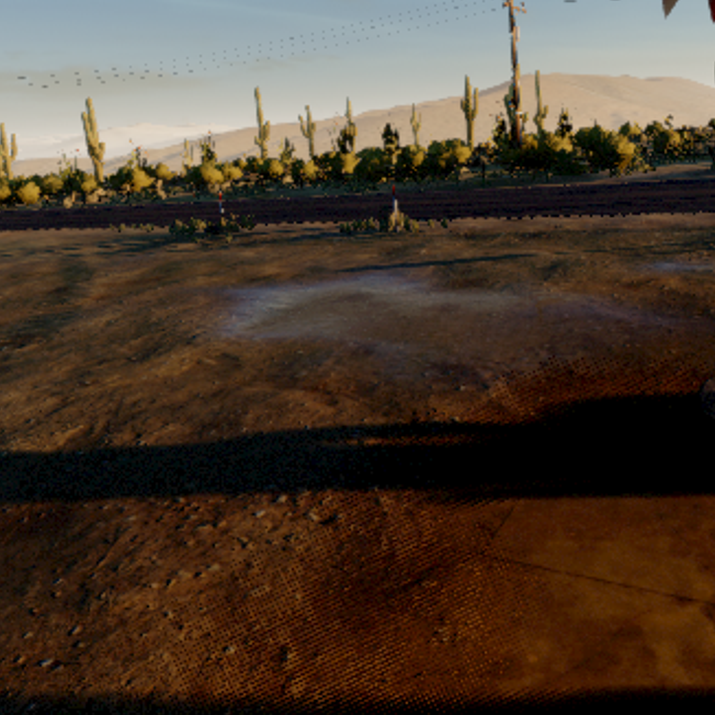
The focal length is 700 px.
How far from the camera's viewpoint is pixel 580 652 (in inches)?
141

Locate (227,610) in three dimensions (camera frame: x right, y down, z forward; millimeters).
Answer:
(-664, 1328, 4357)

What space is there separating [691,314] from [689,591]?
5319 mm

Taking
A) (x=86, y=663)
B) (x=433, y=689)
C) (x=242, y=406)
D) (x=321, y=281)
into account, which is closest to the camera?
(x=433, y=689)

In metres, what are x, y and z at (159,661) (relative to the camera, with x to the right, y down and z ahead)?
(-0.93, 1.45, 4.05)

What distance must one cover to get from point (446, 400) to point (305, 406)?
4.39 feet

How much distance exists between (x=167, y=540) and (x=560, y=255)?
361 inches

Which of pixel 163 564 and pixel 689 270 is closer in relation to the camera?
pixel 163 564

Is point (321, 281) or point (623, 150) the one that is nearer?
point (321, 281)

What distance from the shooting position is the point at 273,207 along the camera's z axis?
2746cm

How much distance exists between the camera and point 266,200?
31758 mm

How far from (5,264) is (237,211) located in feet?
29.4

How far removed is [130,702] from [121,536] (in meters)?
1.56

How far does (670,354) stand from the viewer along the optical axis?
7.16 metres

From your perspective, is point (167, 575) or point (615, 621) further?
point (167, 575)

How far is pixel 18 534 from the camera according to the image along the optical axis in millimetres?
5566

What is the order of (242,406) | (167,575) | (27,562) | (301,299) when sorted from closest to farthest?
(167,575), (27,562), (242,406), (301,299)

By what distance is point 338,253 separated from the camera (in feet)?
50.6

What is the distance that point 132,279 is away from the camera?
15534mm

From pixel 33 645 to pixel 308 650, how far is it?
1468 mm

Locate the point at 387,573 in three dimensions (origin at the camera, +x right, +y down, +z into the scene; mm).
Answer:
(216, 1222, 4474)

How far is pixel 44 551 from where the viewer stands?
526 centimetres

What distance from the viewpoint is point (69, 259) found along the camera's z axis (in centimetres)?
1950
